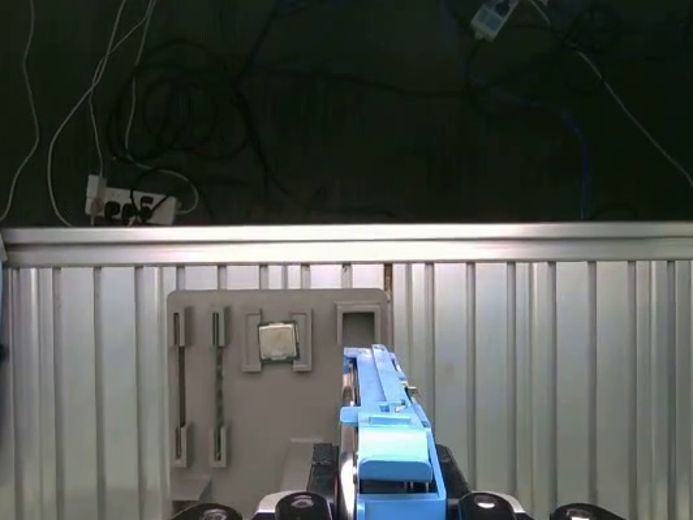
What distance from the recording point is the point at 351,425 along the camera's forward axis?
14.6 centimetres

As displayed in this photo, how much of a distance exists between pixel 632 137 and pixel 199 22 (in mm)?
1171

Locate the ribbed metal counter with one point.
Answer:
(588,392)

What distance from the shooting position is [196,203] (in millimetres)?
1332

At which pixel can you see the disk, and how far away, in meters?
(386, 418), 0.139 meters

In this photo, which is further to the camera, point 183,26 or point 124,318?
point 183,26

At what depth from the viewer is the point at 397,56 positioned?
4.381 feet

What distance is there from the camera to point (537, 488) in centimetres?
49.5

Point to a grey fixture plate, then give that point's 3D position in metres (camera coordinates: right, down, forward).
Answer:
(278,404), at (-0.064, 0.136, 0.484)

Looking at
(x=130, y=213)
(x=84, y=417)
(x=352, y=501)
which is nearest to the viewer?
(x=352, y=501)

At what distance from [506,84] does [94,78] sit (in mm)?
1069

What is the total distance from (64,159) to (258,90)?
533 mm

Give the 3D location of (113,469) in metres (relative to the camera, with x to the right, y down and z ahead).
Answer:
(-0.224, 0.203, 0.493)

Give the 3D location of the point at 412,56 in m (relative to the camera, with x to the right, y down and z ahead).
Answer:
(0.171, -0.526, 1.336)

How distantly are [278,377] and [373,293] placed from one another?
0.119 meters

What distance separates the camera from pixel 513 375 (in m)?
0.496

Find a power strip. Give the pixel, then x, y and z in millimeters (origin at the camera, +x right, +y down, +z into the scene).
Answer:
[129,203], at (-544, -140, 1298)

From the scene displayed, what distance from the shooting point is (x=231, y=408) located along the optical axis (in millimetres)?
484

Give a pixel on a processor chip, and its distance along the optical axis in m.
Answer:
(278, 340), 0.474 m

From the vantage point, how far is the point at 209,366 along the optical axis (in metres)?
0.482

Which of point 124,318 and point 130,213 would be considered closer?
point 124,318

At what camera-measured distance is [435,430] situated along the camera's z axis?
1.621ft
